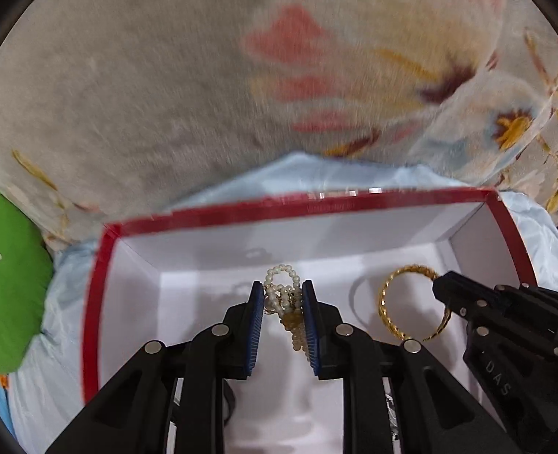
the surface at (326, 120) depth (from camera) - 14.0cm.
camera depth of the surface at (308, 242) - 17.0cm.
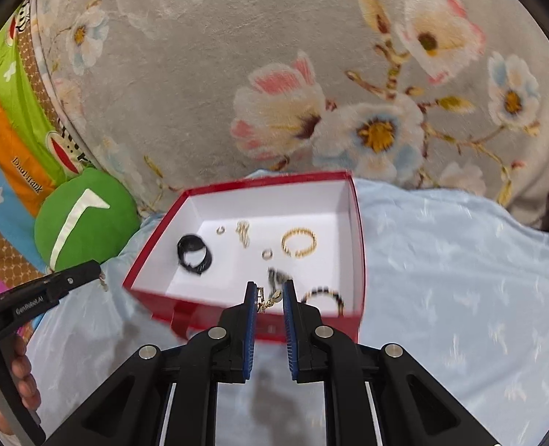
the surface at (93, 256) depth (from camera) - 47.2cm.
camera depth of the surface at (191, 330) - 29.3cm.
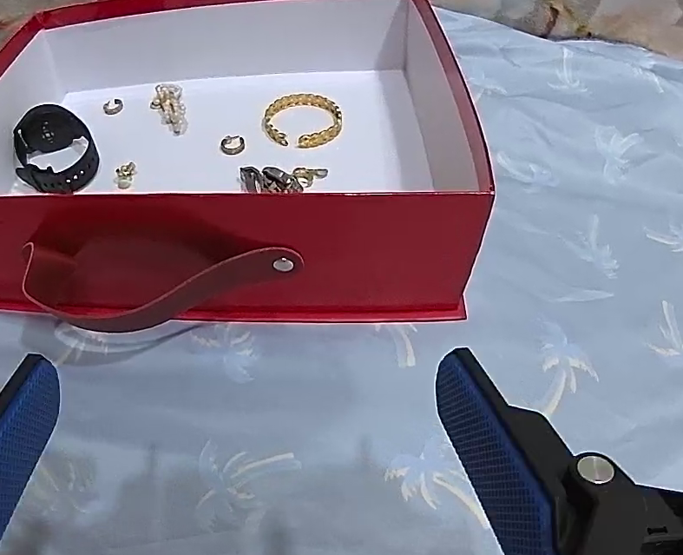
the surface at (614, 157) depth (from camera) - 38.1cm.
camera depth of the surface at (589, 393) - 26.0cm.
